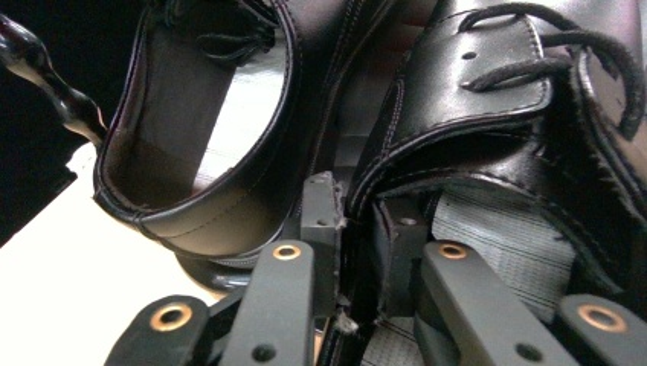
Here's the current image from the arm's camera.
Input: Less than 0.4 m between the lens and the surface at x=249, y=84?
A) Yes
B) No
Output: A) Yes
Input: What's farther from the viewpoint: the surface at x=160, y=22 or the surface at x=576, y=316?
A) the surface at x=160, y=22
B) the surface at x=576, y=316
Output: A) the surface at x=160, y=22
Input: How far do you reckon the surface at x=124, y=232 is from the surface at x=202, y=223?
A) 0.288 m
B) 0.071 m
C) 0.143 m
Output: A) 0.288 m
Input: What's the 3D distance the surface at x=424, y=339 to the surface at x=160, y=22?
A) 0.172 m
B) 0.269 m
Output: A) 0.172 m
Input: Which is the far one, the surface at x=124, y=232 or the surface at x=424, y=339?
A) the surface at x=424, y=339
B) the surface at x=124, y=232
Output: B) the surface at x=124, y=232
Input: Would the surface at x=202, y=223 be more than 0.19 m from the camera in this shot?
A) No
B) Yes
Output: A) No
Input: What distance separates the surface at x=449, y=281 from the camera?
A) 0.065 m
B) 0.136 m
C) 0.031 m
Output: A) 0.065 m
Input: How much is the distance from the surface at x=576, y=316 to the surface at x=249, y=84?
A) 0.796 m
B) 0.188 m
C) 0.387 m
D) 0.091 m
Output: B) 0.188 m
